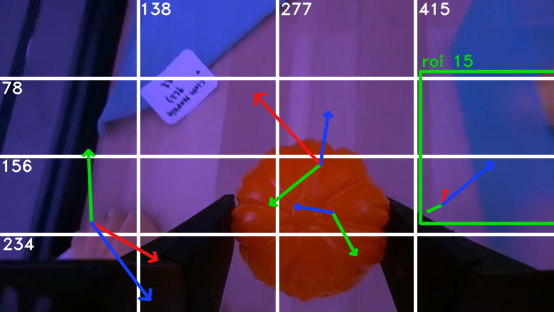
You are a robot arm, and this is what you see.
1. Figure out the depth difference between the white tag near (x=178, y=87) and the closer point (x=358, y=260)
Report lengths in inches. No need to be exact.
5
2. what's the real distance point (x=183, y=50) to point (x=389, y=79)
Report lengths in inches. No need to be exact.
6
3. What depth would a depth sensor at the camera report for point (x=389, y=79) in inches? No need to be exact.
8
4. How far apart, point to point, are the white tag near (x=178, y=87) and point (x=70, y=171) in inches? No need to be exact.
4
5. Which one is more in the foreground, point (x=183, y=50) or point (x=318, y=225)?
point (x=318, y=225)
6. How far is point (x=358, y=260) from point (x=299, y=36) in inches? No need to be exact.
7
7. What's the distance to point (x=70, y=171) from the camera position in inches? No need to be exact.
8
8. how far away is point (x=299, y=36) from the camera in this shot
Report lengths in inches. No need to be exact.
8
